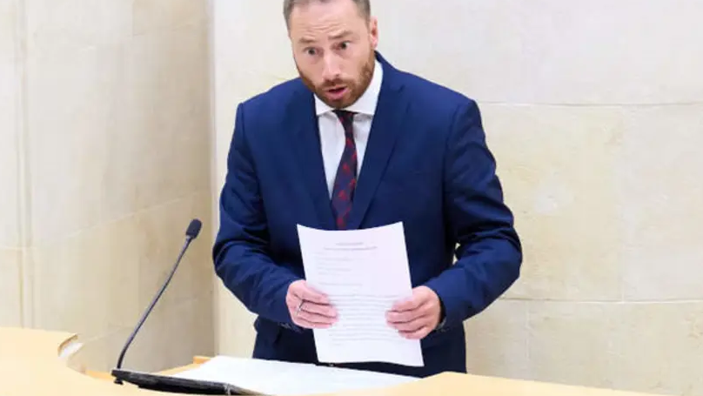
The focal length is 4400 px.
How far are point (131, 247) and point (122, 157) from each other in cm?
41

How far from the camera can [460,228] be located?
11381 mm

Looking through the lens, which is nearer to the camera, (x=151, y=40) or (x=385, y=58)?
(x=385, y=58)

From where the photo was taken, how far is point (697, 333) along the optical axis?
1299 cm

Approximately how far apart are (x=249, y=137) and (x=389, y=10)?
4.81 ft

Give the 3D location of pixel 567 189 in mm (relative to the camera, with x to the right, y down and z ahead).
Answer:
(631, -25, 12841)

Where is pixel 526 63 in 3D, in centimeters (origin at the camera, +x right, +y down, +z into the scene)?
(51, -39, 1273)

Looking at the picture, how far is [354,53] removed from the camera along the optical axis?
11.0 m

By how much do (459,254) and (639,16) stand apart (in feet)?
4.71

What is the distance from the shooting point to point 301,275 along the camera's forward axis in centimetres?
1139

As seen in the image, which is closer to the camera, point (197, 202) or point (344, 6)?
point (344, 6)

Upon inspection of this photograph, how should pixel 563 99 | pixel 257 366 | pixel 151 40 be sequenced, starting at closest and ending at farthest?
pixel 257 366, pixel 563 99, pixel 151 40

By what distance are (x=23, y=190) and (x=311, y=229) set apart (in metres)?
3.91

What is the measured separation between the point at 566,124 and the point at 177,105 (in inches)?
130

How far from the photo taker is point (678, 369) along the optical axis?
42.8 feet

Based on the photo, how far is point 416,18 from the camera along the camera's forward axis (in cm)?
1289

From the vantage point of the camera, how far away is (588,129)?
12734 millimetres

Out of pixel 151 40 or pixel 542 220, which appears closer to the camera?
pixel 542 220

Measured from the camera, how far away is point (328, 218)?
11360mm

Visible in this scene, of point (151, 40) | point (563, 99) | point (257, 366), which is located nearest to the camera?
point (257, 366)

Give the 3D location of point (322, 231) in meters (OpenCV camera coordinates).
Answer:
(-0.07, 0.08, 10.55)

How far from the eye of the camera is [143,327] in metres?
15.8

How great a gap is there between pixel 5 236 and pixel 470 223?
3.42 m
